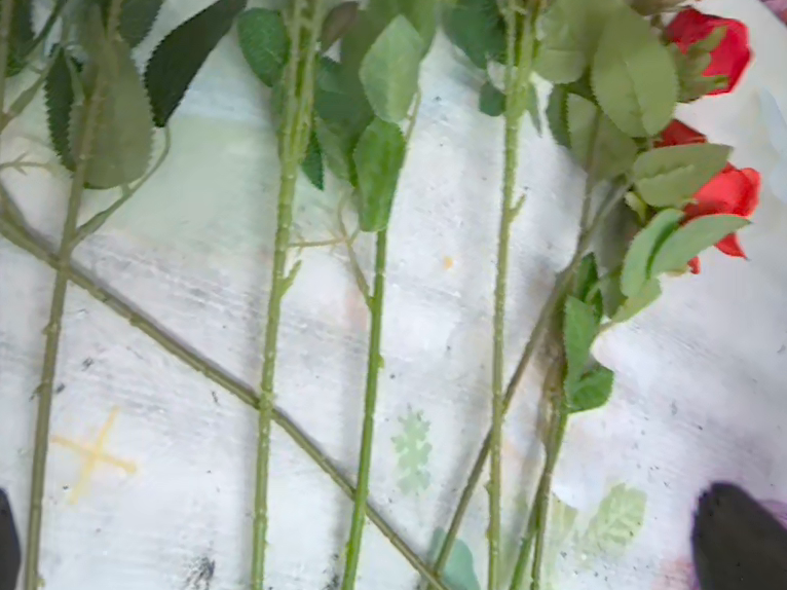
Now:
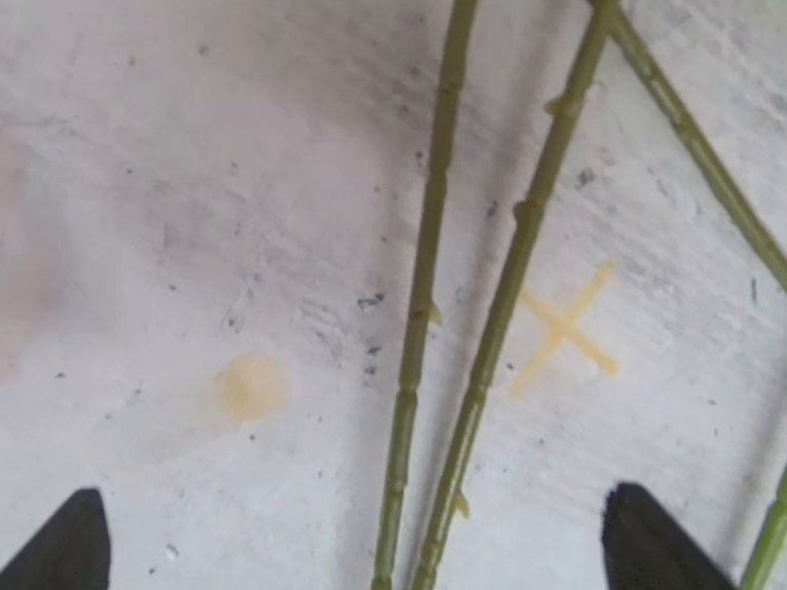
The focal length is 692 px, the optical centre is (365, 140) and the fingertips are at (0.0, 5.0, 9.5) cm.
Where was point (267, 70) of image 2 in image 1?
out of view
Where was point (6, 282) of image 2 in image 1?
out of view
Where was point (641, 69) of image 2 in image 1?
[99, 297]
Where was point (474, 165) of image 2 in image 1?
[15, 374]
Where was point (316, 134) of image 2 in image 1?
out of view
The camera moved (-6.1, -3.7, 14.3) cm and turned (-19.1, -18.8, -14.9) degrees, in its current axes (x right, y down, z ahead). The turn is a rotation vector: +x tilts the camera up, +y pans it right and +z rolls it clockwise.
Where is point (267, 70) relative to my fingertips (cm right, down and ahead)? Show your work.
Match in image 1: out of view, so can't triangulate
Depth by eye ≈ 11.7 cm
Right of the camera = (x − centre x) × depth / focal length = (267 − 365) × 11.7 / 692 = -1.7 cm
Down from the camera = (y − centre y) × depth / focal length = (70 − 140) × 11.7 / 692 = -1.2 cm
Offset = (right, down, depth) − fingertips = (-1.7, -1.2, 11.7) − (0.0, 5.0, 9.5) = (-1.7, -6.2, 2.2) cm
Between the fingers? no
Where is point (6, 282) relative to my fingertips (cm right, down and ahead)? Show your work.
Match in image 1: out of view, so can't triangulate
Depth by eye ≈ 11.3 cm
Right of the camera = (x − centre x) × depth / focal length = (6 − 365) × 11.3 / 692 = -5.9 cm
Down from the camera = (y − centre y) × depth / focal length = (282 − 140) × 11.3 / 692 = 2.3 cm
Offset = (right, down, depth) − fingertips = (-5.9, 2.3, 11.3) − (0.0, 5.0, 9.5) = (-5.9, -2.7, 1.8) cm
Between the fingers? no
